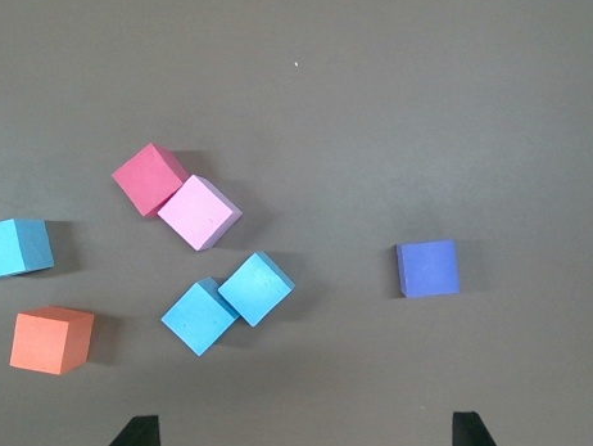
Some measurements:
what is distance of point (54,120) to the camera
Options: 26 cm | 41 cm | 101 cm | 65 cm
65 cm
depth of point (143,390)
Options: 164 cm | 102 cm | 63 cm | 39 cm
63 cm
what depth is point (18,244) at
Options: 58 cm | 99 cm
58 cm
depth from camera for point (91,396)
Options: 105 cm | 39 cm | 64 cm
64 cm
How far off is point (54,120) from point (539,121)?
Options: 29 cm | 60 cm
60 cm
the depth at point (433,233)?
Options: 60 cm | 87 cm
60 cm
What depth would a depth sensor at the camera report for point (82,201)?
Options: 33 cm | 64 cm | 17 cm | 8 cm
64 cm
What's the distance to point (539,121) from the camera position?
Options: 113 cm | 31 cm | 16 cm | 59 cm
59 cm
